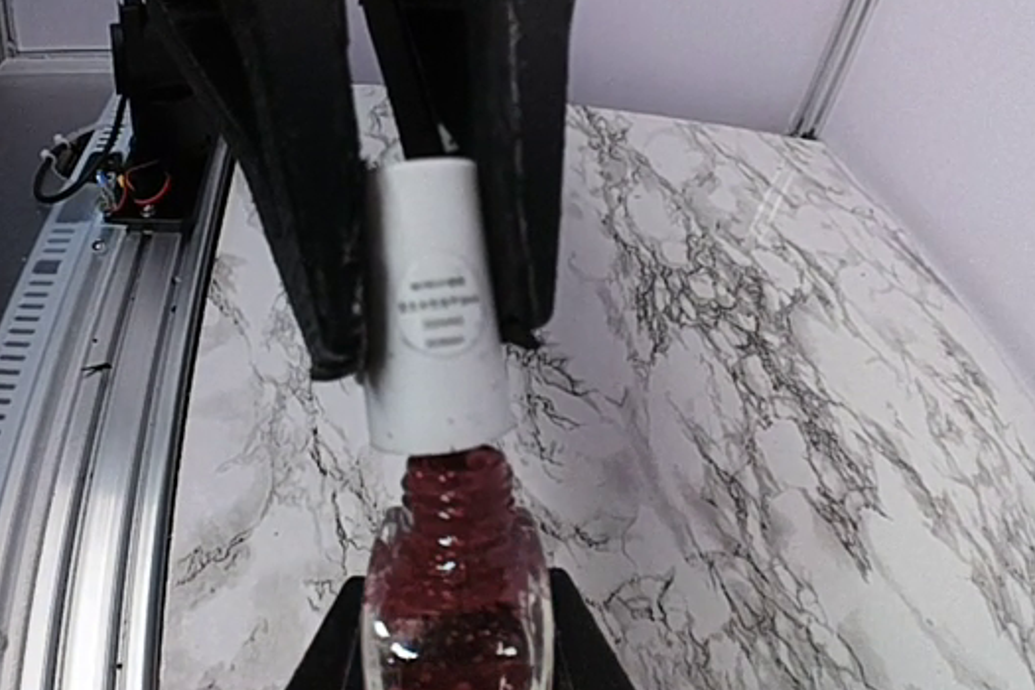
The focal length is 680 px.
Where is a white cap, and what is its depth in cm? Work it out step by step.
Position in the image: (434, 310)
Edges: (416, 161), (442, 452)
Apparent span = √((442 − 416)² + (452 − 161)²) = 292 px
Physical span ≈ 2.9 cm
Distance from the camera = focal length × physical span ÷ apparent span = 680 × 2.9 ÷ 292 = 6.8 cm
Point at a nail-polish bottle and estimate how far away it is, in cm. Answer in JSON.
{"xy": [462, 592], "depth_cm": 6.6}
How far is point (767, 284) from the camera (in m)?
0.527
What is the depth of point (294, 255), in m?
0.066
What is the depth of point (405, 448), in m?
0.069
